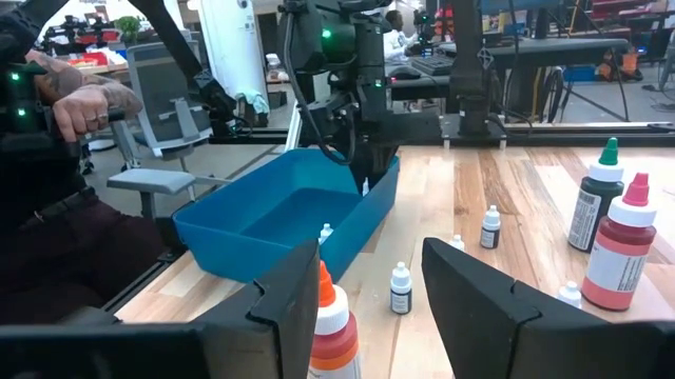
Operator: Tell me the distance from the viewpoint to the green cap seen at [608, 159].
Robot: 33 centimetres
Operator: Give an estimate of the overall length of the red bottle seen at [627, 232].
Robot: 12 centimetres
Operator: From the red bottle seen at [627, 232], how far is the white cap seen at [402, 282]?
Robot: 18 centimetres
